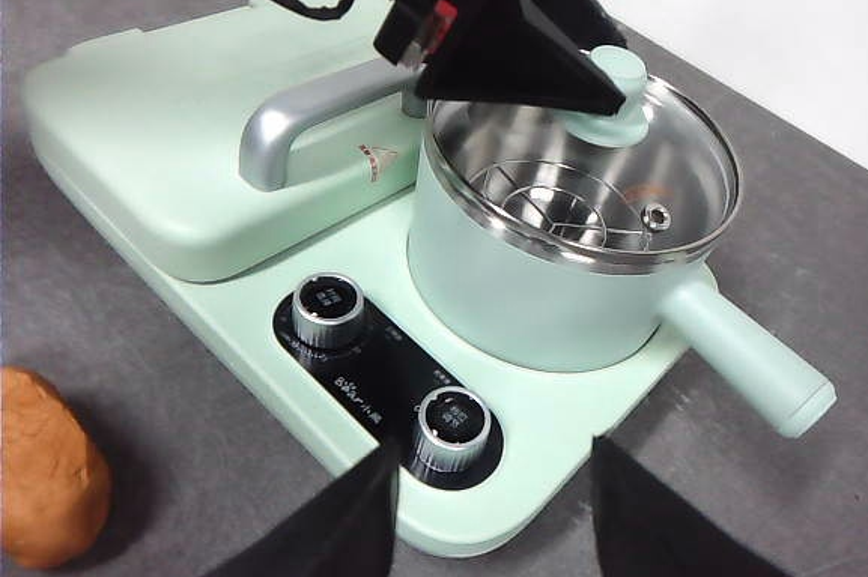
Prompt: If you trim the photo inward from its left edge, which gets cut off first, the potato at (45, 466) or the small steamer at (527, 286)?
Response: The potato.

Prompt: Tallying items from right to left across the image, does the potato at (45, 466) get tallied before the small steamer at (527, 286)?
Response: No.

